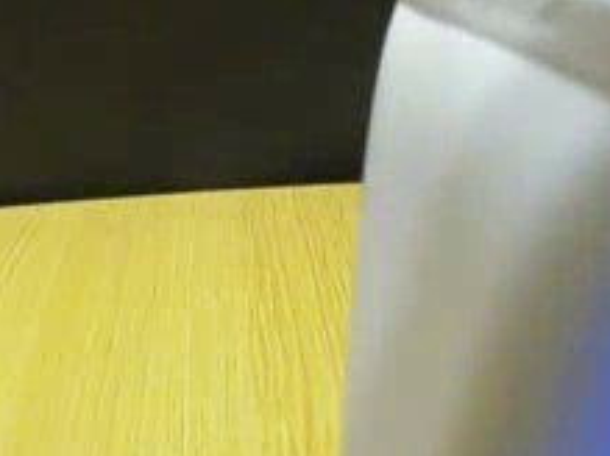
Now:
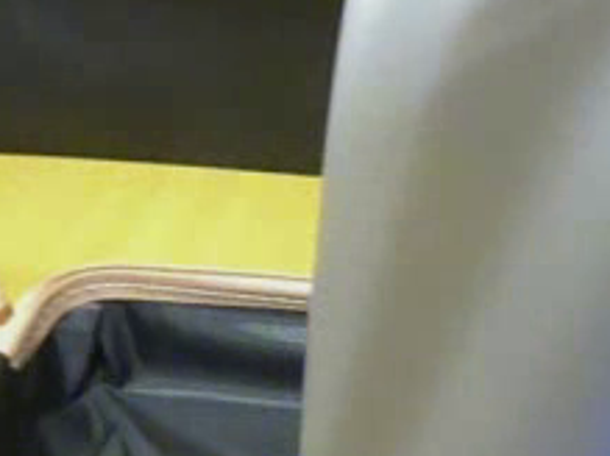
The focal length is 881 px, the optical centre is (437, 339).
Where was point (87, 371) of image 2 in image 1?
out of view
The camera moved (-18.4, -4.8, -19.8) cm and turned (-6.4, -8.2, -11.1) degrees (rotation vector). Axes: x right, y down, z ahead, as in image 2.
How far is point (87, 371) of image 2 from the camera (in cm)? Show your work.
In image 1: out of view, so can't triangulate
Depth by eye: about 37.1 cm
